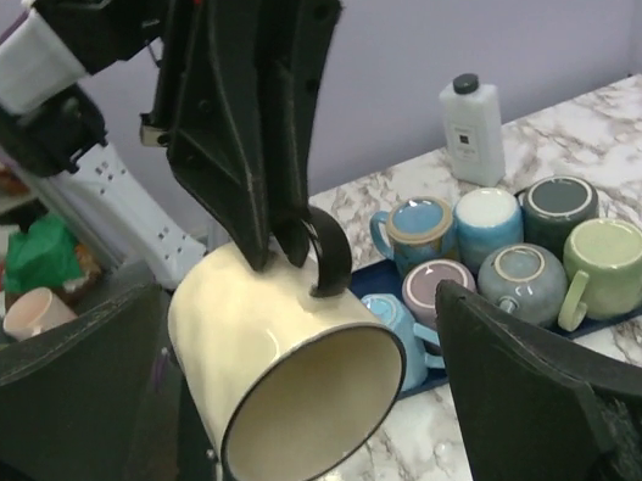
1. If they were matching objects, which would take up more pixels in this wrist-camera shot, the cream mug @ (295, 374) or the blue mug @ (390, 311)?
the cream mug
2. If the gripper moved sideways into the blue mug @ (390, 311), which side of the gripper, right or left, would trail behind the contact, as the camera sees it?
left
